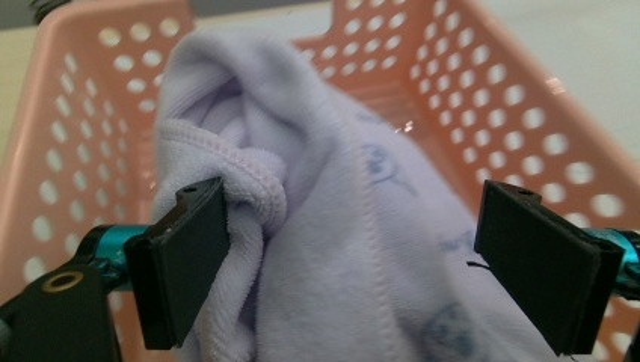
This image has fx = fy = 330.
- depth reading for the basket located at [483, 97]: 7.1 in
- lens-to-point [474, 53] distance: 7.0 in
- real distance the basket located at [483, 97] to point [612, 279]: 5.5 in
- point [612, 279] or point [280, 332] in front: point [612, 279]
- farther one between point [440, 86] and point [110, 50]: point [440, 86]
